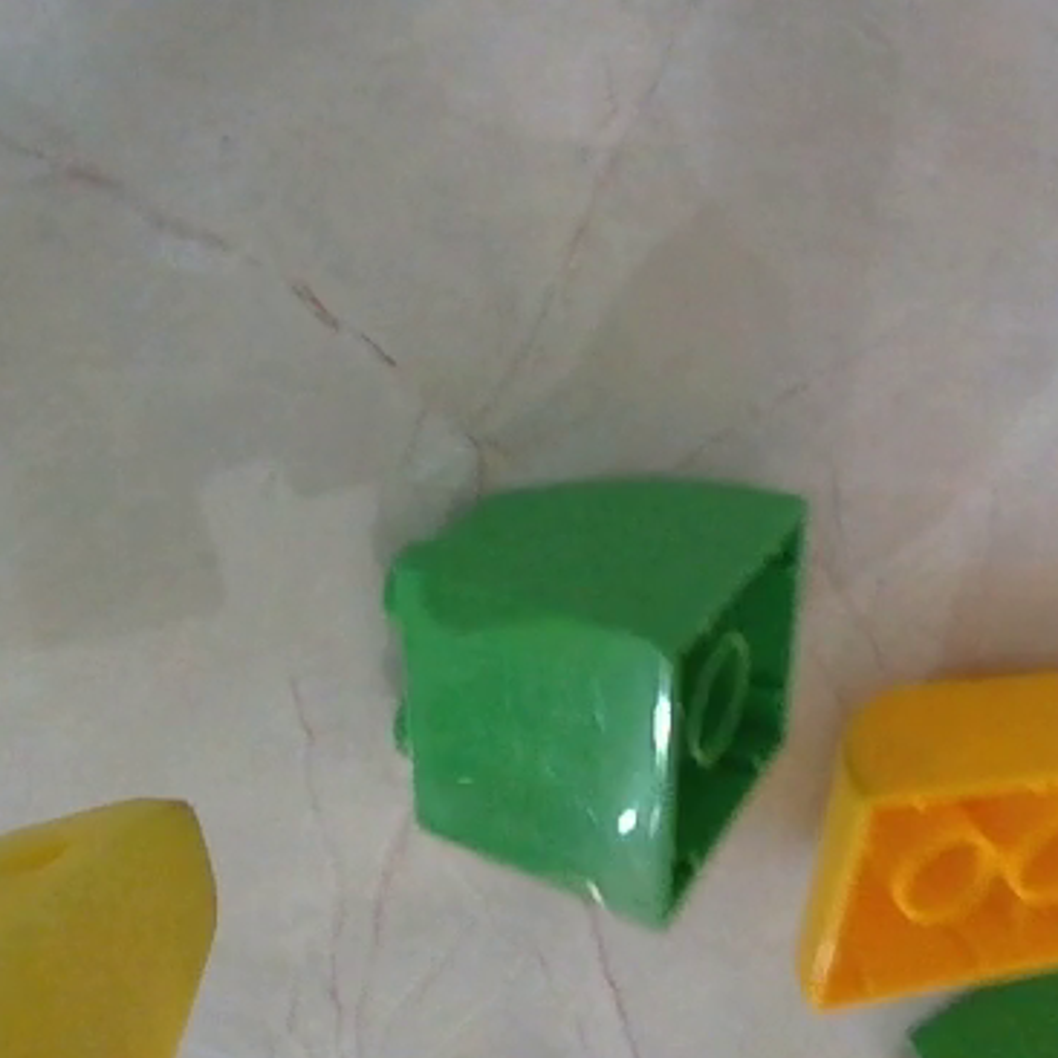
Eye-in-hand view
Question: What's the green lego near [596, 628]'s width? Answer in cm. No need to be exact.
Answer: 4 cm.

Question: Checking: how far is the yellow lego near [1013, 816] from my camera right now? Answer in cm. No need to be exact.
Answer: 13 cm.

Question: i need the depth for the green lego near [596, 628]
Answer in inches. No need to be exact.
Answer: 4 in.

